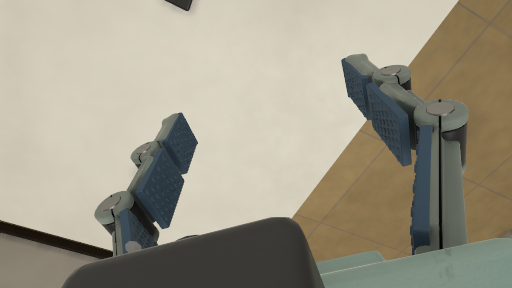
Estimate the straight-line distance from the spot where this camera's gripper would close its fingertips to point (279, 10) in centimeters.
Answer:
30.4

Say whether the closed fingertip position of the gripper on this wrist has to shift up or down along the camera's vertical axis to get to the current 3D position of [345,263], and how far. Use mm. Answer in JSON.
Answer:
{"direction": "down", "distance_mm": 39}

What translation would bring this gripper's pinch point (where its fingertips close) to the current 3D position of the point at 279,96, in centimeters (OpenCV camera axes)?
(3.4, -6.2, 31.9)

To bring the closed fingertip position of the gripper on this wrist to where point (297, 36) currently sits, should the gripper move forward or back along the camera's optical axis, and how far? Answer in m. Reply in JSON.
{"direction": "forward", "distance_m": 0.268}

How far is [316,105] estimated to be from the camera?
500 mm

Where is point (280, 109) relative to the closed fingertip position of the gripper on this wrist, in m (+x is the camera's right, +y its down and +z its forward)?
(0.037, -0.042, 0.332)

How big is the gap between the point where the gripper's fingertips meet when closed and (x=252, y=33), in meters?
0.303

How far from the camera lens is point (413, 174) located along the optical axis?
1523 millimetres

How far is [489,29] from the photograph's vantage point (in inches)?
45.02

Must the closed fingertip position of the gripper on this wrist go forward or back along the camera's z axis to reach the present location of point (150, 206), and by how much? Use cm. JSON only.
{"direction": "back", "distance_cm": 4.3}

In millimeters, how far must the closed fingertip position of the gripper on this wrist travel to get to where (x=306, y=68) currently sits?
320

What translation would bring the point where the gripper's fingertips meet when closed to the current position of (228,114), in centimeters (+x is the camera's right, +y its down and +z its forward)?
(-5.2, -3.3, 33.7)

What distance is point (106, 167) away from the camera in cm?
56.7

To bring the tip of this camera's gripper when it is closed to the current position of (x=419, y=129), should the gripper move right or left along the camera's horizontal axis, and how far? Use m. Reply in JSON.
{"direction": "right", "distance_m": 0.049}

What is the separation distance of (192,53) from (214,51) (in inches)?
1.34

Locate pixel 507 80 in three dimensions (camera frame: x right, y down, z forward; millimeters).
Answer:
(1066, -269, 1255)

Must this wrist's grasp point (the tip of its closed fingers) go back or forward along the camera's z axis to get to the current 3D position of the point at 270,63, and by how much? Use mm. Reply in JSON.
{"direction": "forward", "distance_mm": 290}

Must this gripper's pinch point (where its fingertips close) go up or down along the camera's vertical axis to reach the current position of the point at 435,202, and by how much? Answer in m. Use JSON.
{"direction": "down", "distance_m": 0.032}

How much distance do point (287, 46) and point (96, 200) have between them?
1.605 feet

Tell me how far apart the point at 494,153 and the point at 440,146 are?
1.767 meters
